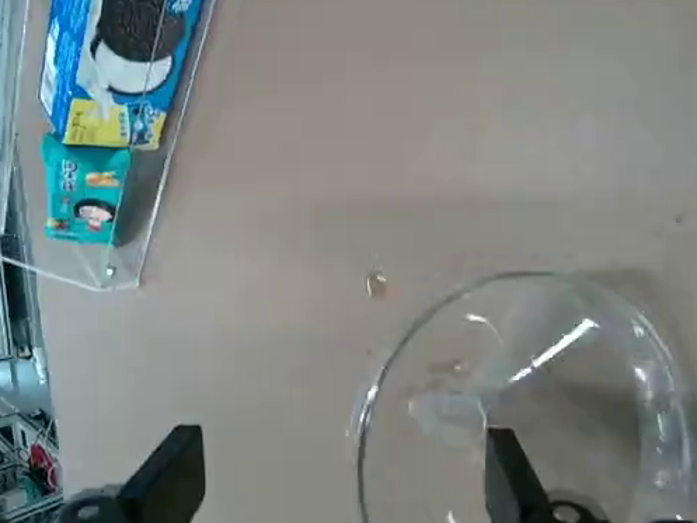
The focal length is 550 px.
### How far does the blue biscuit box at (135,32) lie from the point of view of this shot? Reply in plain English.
In camera coordinates, the blue biscuit box at (135,32) has a depth of 327 mm.

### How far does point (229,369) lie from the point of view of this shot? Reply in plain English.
In camera coordinates, point (229,369) has a depth of 374 mm.

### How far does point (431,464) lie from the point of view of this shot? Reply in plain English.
In camera coordinates, point (431,464) has a depth of 257 mm.

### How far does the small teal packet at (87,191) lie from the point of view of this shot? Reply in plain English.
In camera coordinates, the small teal packet at (87,191) has a depth of 385 mm.

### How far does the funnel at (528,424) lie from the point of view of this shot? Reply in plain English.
In camera coordinates, the funnel at (528,424) has a depth of 218 mm.

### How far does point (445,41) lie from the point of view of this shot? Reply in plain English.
In camera coordinates, point (445,41) has a depth of 226 mm.

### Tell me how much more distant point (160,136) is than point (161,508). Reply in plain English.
The depth gap between point (161,508) and the farther point (160,136) is 265 mm.

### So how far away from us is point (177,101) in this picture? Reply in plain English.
The depth at point (177,101) is 372 mm.

